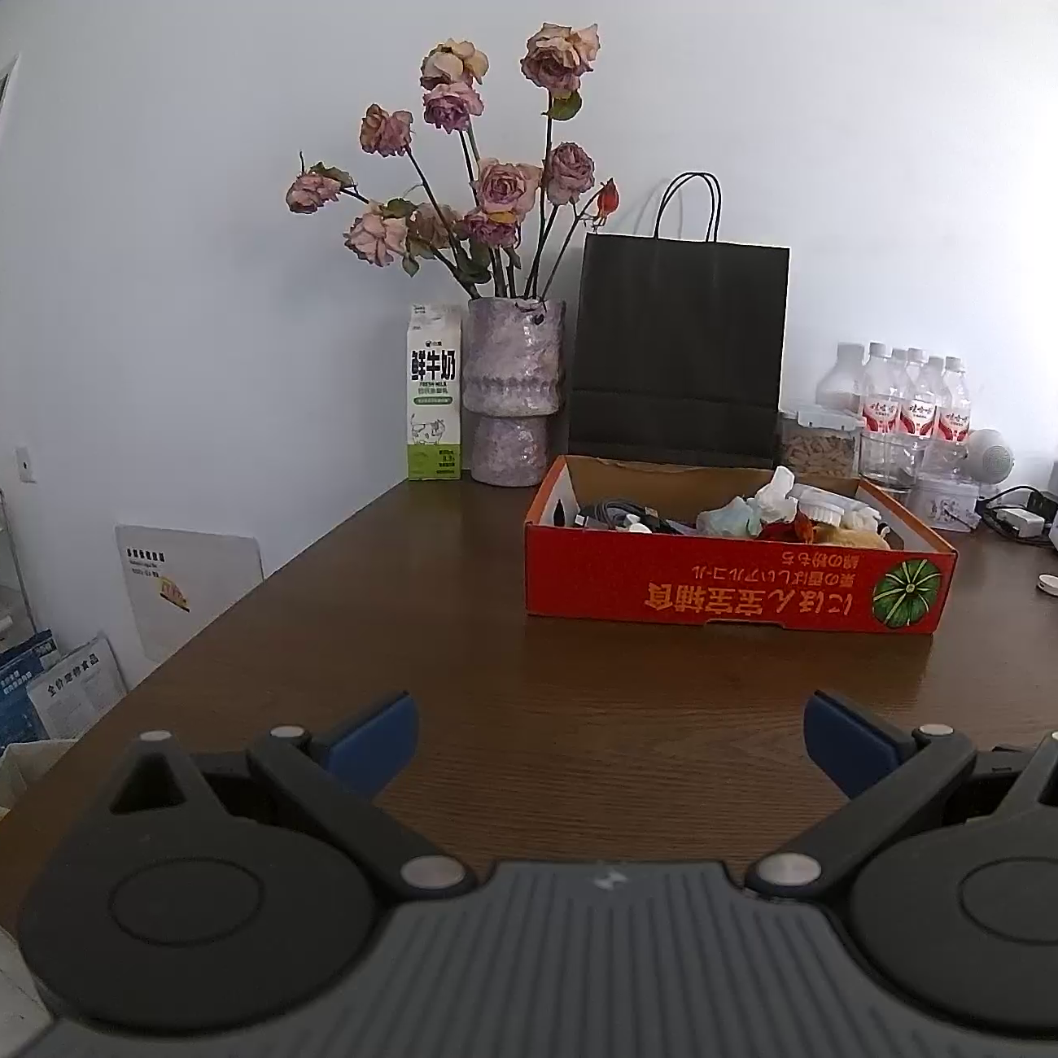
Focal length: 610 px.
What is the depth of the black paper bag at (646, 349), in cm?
74.1
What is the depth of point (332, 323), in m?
0.825
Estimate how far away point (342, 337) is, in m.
0.832
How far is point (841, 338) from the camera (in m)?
0.783
